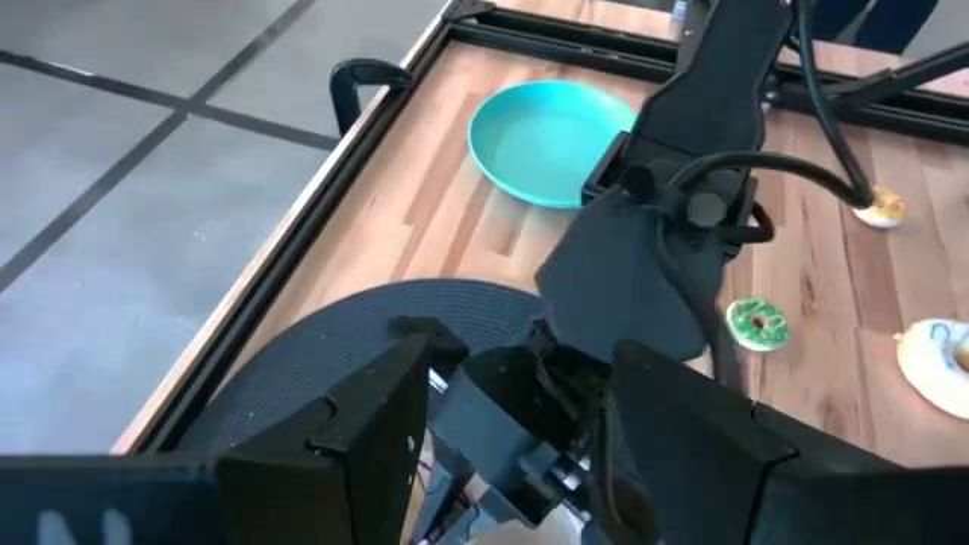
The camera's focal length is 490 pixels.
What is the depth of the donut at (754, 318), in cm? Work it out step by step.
Actual span ≈ 4.8 cm
Edges: (757, 298), (757, 351)
Span in the image = 351 - 298 = 53 px
Distance from the camera = focal length × actual span / span in the image = 490 × 4.8 / 53 = 44.4 cm
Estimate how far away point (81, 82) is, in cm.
203.7
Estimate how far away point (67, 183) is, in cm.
170.4
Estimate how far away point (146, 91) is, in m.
2.016
